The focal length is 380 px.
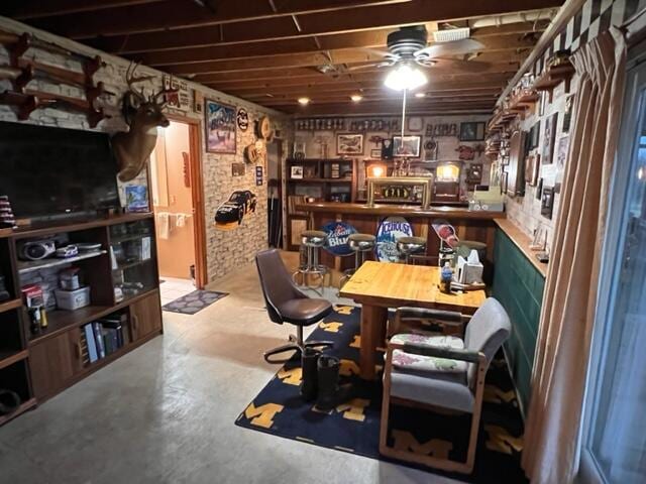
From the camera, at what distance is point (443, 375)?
83.0 inches

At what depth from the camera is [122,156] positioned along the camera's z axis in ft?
11.4

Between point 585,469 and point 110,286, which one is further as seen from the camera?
point 110,286

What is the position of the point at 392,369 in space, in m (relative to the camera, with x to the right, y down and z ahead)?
(0.39, 0.72, 2.13)

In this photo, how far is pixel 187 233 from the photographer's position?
17.5 ft

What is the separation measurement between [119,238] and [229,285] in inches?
81.0

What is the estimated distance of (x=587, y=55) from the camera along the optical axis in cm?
160

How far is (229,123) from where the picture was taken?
17.9 feet

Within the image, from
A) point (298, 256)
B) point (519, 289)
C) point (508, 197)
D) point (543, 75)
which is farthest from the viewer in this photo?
point (298, 256)

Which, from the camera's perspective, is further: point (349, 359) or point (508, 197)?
point (508, 197)

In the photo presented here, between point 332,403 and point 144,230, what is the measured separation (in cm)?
234

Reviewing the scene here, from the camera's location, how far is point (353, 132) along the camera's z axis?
292 inches

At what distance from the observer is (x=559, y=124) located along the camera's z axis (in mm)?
2523

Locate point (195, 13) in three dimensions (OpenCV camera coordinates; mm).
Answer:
(-892, -1598, 2646)

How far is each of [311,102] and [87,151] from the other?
3.68 meters

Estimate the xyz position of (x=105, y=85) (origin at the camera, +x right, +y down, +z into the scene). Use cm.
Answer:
(-198, -143, 344)

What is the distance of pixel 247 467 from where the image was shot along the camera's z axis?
2.04 meters

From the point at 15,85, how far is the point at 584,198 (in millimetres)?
3521

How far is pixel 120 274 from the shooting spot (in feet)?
11.4

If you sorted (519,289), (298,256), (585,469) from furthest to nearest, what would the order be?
(298,256)
(519,289)
(585,469)

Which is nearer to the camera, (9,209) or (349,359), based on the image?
(9,209)

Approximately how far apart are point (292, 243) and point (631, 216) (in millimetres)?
6038

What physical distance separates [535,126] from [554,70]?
4.02 ft
